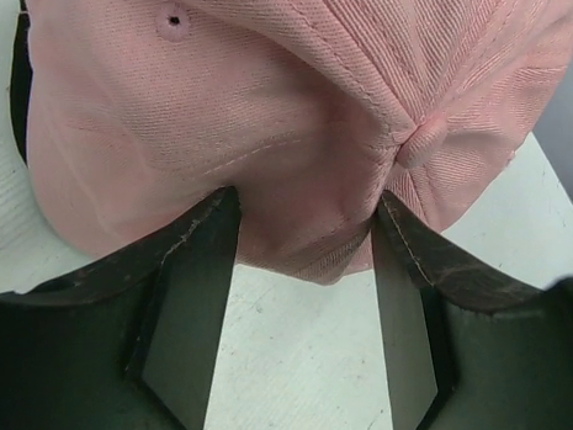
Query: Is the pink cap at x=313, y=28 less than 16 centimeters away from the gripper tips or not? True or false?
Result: true
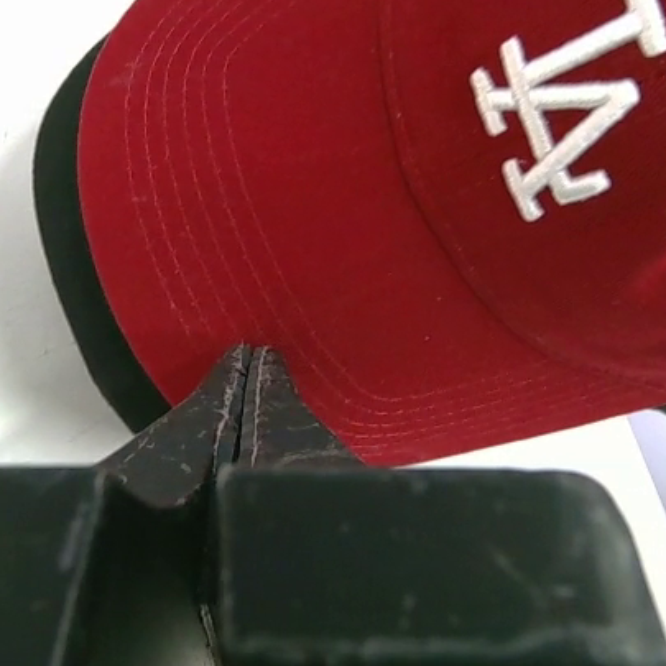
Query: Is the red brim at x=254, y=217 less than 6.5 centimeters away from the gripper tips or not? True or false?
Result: true
